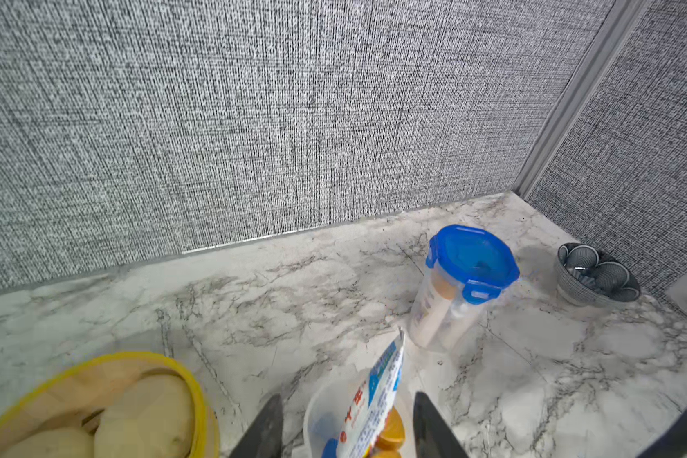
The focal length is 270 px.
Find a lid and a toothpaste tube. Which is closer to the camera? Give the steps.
Lid: pixel (474, 256), depth ≈ 27.7 cm
Toothpaste tube: pixel (370, 404), depth ≈ 17.1 cm
Depths: 17.1 < 27.7
Answer: toothpaste tube
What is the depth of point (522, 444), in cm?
29.4
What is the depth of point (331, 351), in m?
0.34
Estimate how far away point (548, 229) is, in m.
0.58
